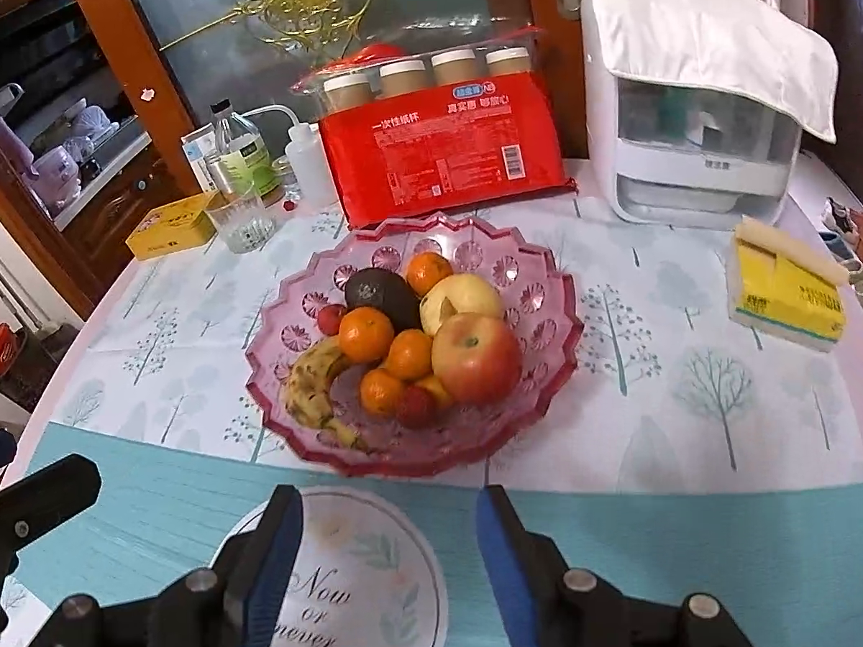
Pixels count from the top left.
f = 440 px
[request] Looking at the red apple @ [476, 357], how wide is it, in inches?
[reply] 2.6
[request] Tell me which of the dark avocado @ [380, 293] and the spotted banana @ [311, 381] is more distant from the lens.
[reply] dark avocado
